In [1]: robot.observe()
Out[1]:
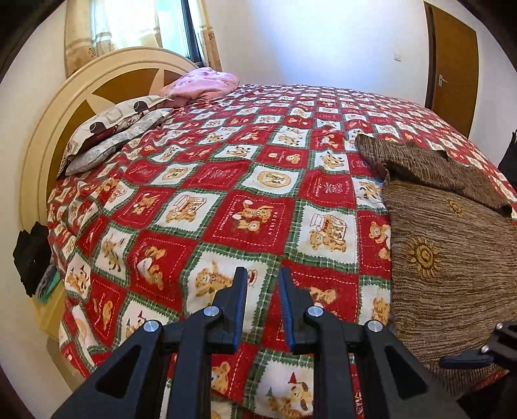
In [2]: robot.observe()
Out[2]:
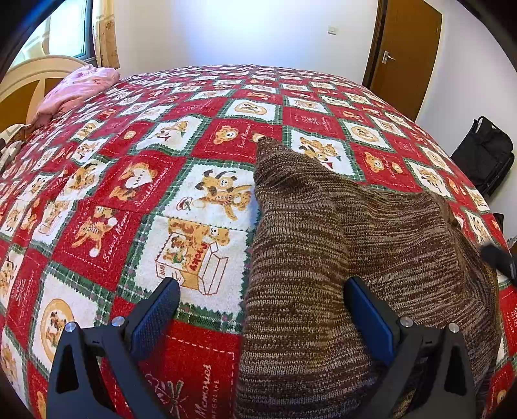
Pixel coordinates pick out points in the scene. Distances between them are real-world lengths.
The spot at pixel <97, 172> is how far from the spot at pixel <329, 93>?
Roughly 22.5 in.

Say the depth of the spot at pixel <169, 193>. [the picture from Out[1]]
I'd estimate 11.8 in.

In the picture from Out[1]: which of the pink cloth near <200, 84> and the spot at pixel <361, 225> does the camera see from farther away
The pink cloth near <200, 84>, I'd say.

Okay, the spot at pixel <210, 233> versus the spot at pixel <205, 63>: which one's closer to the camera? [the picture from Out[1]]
The spot at pixel <210, 233>, it seems.

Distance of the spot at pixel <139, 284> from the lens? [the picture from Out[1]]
That's 8.4 in.

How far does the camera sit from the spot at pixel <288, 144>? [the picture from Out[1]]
I'd say 16.4 in.

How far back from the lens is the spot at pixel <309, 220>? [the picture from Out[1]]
About 9.4 in from the camera.

